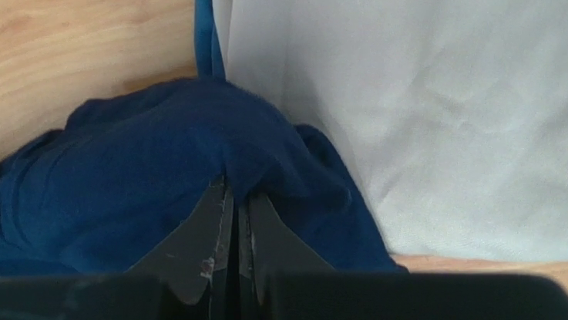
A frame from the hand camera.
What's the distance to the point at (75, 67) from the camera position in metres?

0.283

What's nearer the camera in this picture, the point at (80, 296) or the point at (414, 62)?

point at (80, 296)

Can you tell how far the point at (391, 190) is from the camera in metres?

0.223

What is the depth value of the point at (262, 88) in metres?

0.217

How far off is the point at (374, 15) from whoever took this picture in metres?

0.211

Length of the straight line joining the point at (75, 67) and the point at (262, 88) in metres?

0.134

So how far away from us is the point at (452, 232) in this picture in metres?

0.223

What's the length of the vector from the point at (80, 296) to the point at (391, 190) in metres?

0.200

